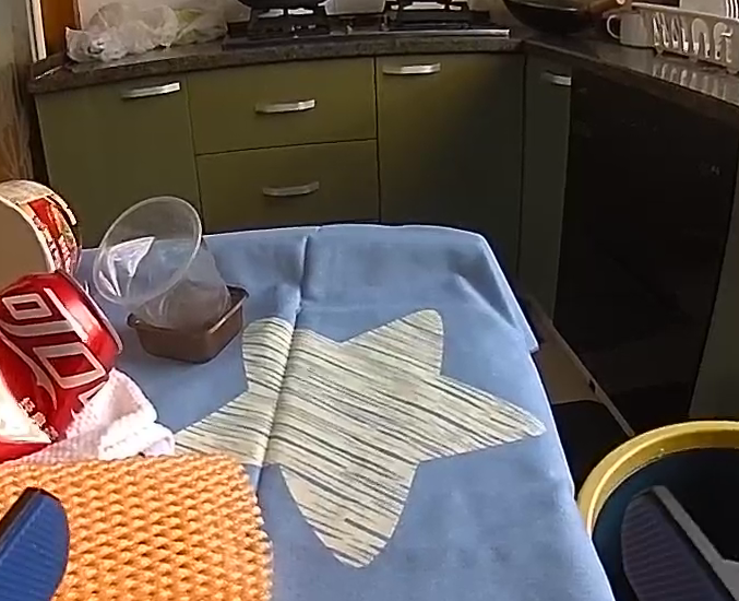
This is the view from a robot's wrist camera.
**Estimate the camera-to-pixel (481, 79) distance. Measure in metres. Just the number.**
1.65

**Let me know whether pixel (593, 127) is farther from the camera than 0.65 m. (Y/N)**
Y

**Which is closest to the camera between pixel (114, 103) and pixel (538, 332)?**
pixel (114, 103)

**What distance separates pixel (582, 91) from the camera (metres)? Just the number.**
1.35

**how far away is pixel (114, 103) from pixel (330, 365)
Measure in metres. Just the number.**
1.36

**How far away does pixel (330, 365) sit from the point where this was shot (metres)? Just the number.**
0.43

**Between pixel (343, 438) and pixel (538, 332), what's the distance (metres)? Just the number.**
1.52

